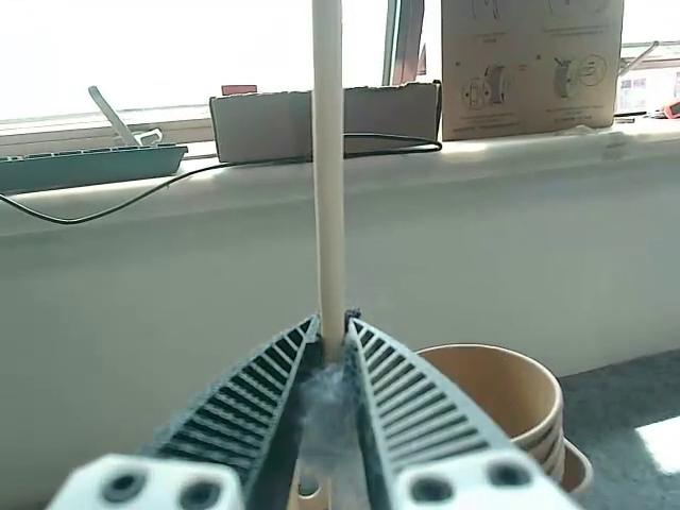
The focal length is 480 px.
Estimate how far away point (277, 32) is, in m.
0.733
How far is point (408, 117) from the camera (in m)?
0.405
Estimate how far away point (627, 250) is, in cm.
54.2
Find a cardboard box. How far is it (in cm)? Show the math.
Position in the image: (531, 63)
Edge pixels: (442, 70), (617, 70)
Size in pixels = 617 - 442 = 175 px
Real size ≈ 19.3 cm
Depth = focal length × real size / size in pixels = 480 × 19.3 / 175 = 52.9 cm
